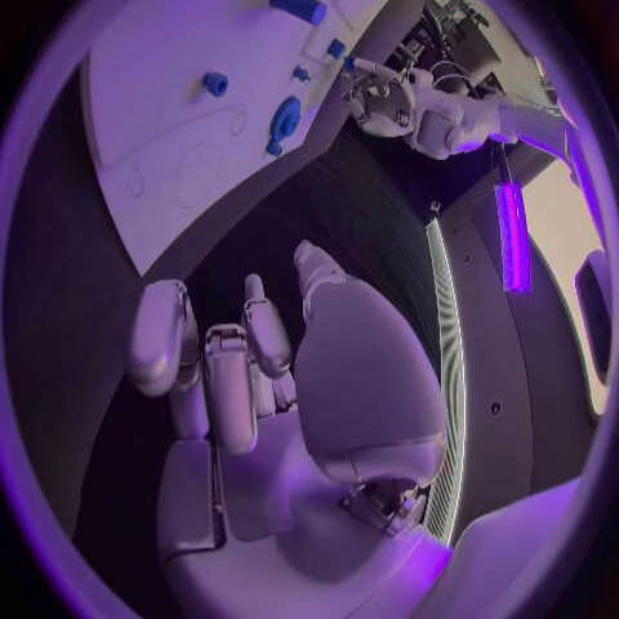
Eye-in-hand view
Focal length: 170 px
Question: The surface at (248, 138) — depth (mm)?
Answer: 170

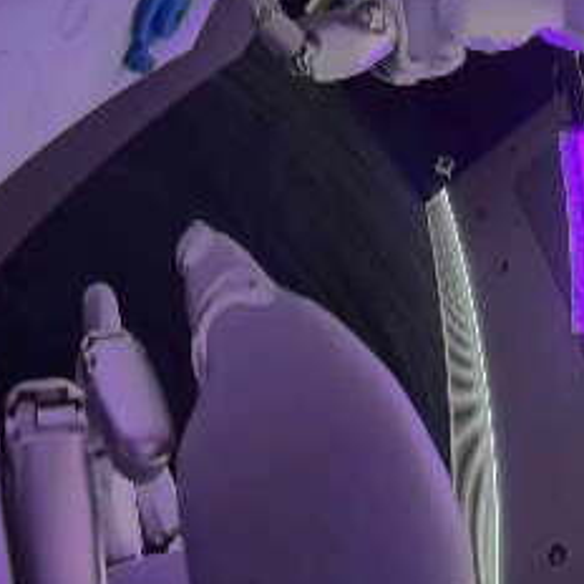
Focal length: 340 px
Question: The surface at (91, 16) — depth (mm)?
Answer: 157

